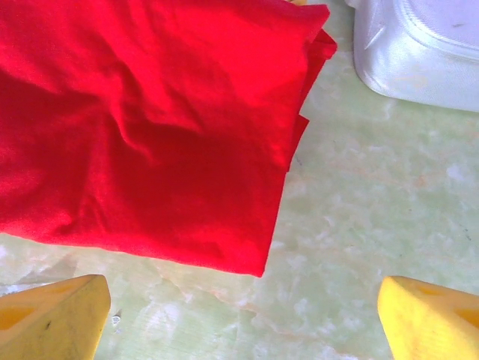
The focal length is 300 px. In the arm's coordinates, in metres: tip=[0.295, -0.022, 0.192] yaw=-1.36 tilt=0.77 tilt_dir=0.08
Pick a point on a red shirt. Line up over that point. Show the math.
Red shirt: at (247, 112)
Spot straight below the gripper: (221, 262)
Error right in the image ≈ 0.015 m
Error up in the image ≈ 0.107 m
Image right, in the arm's axes = (cos(yaw), sin(yaw)) = (cos(-1.36), sin(-1.36)) = (0.209, -0.978)
Image up, in the arm's axes = (-sin(yaw), cos(yaw)) = (0.978, 0.209)
Move = error right · image right + error up · image up = 0.015 · (0.209, -0.978) + 0.107 · (0.978, 0.209) = (0.108, 0.008) m
New position = tip + move = (0.295, -0.022) + (0.108, 0.008) = (0.403, -0.014) m
Length of the move = √(0.108² + 0.008²) = 0.108 m
Lined up before moving (within 0.02 m)? 0.108 ≥ 0.02, so no
